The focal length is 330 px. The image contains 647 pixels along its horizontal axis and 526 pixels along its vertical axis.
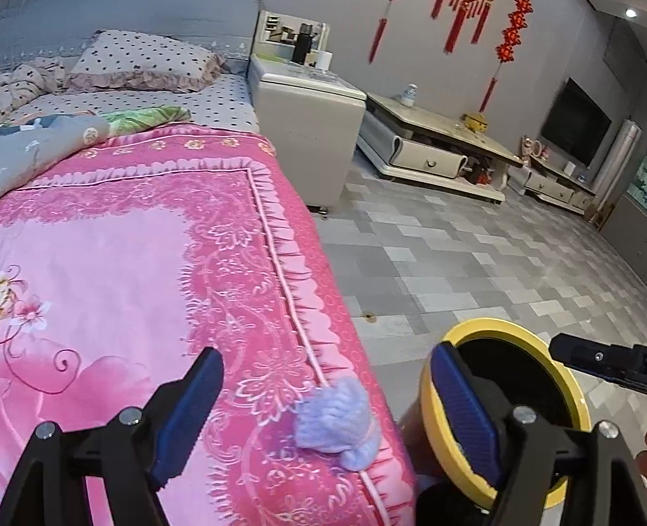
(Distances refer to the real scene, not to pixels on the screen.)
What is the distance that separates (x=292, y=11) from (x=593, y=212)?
4650 mm

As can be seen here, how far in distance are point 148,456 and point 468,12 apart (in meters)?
3.069

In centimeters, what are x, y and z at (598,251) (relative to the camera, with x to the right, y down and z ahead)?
(323.3, -14.8, 280.9)

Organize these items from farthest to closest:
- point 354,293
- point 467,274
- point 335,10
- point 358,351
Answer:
point 335,10
point 467,274
point 354,293
point 358,351

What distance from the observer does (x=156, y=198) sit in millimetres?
489

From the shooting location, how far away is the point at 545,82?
2.455m

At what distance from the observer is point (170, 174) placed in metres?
0.552

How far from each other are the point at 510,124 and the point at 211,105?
303.3cm

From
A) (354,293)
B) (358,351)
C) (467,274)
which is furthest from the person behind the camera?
(467,274)

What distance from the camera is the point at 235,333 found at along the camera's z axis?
1.080 ft

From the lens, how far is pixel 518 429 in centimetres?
6.9

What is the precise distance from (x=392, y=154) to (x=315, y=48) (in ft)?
2.815

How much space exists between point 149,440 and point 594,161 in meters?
5.352

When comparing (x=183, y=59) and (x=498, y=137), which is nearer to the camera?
(x=183, y=59)

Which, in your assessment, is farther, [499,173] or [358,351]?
[499,173]

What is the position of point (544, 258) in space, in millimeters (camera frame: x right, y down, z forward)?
(1644, -37, 2019)

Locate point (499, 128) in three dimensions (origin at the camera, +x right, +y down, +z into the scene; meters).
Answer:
(1.798, -1.377, 2.775)

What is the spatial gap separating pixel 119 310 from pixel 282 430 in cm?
22.7

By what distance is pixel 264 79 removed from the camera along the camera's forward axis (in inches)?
43.10

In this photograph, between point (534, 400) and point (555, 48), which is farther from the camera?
point (555, 48)

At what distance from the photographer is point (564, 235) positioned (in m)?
2.661

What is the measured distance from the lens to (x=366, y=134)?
2.301 meters

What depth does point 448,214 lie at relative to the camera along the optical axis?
2008 mm
